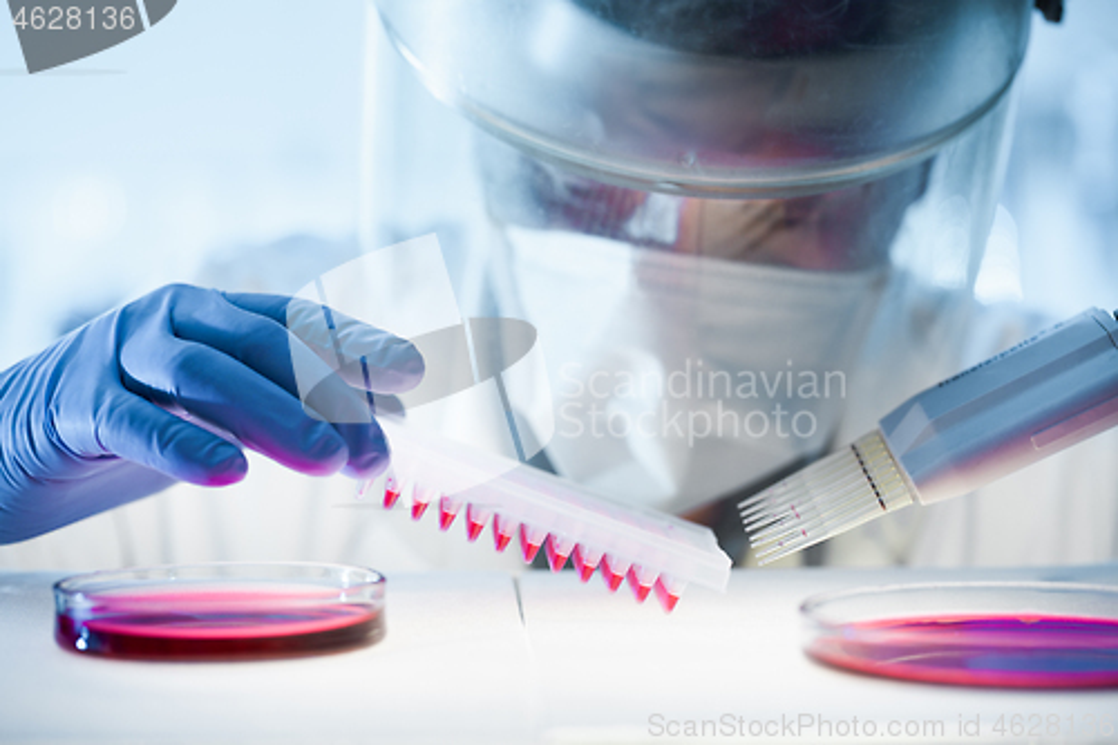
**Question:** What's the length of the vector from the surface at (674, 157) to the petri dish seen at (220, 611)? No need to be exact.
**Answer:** 22 cm.

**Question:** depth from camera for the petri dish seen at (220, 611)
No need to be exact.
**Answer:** 31 cm.

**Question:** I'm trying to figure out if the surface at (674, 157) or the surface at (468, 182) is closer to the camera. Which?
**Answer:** The surface at (674, 157).

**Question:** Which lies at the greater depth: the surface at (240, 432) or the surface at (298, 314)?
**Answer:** The surface at (298, 314).

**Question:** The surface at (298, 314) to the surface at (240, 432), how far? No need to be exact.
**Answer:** 8 cm.

